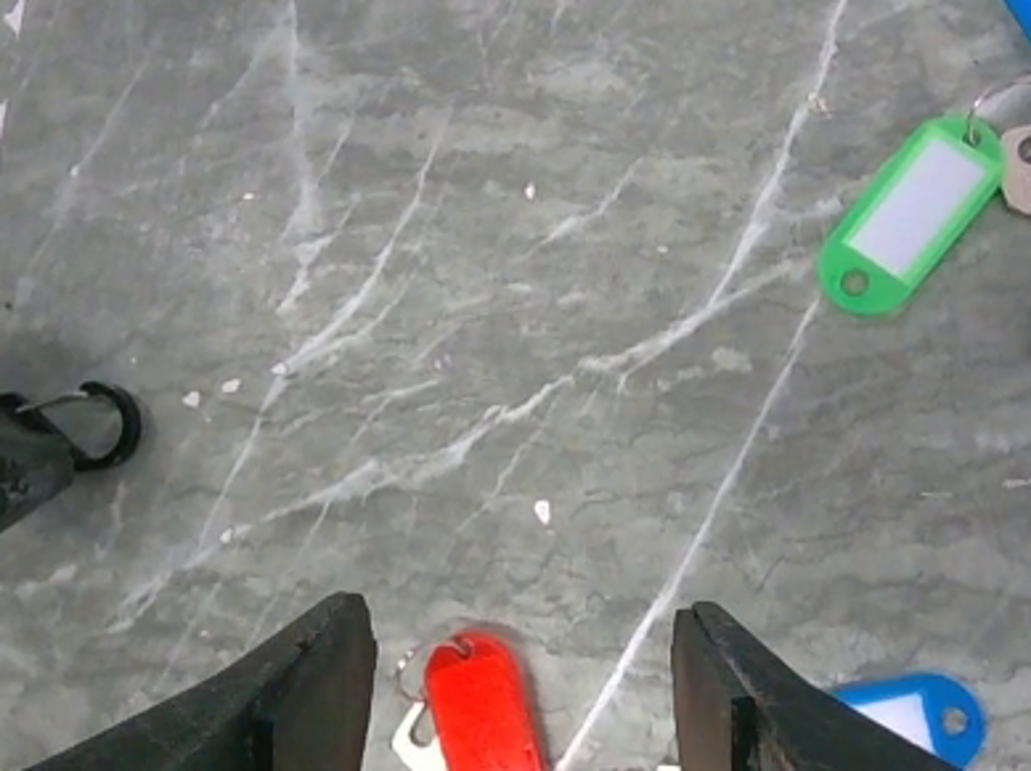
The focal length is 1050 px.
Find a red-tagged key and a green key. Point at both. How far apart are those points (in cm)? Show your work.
Red-tagged key: at (473, 679), depth ≈ 23.5 cm
Green key: at (921, 202), depth ≈ 22.6 cm
Offset in the image plane ≈ 14.4 cm
Depth offset = 23.5 - 22.6 = 0.9 cm
Straight-line distance = √(offset in the image plane² + depth offset²) = √(14.4² + 0.9²) = 14.4 cm
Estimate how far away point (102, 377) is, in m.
0.264
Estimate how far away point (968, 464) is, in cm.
22.4
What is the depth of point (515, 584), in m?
0.241
